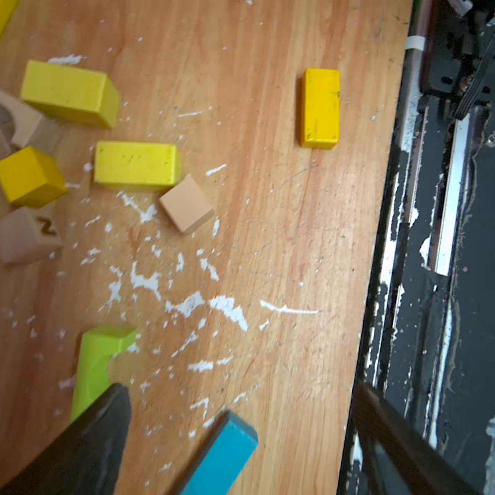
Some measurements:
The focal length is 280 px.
how far is the hand from the yellow cube @ (71, 93) at the finger tips
In centimetres, please. Roughly is fine. Format: JSON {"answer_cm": 23}
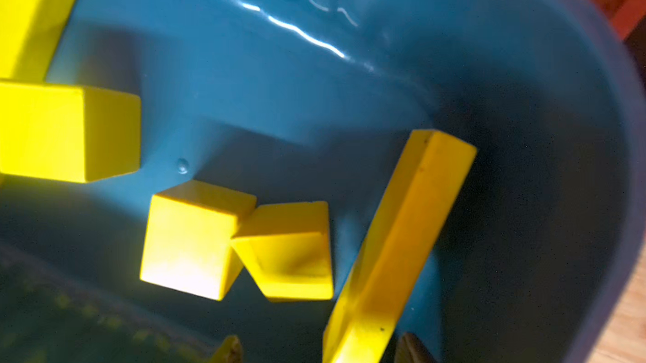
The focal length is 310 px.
how far is the hand from the paler yellow block @ (436, 158) at the finger tips
In centimetres, please. Roughly is fine. Format: JSON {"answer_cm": 7}
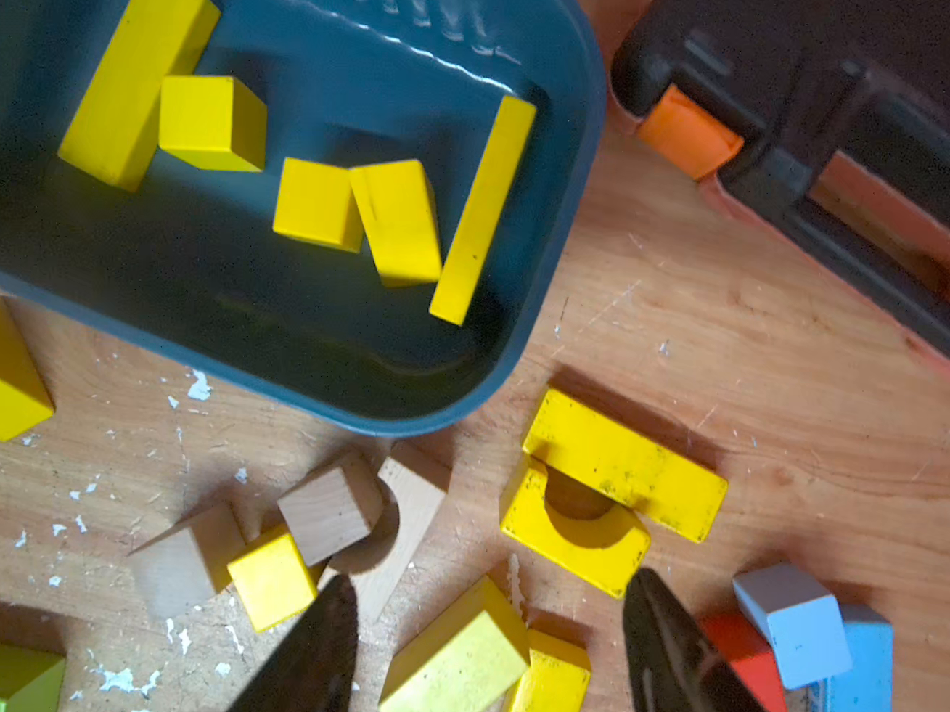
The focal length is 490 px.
how far is the hand from the red block @ (730, 631) at the finger tips
In centimetres, please. Roughly is fine. Format: JSON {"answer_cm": 18}
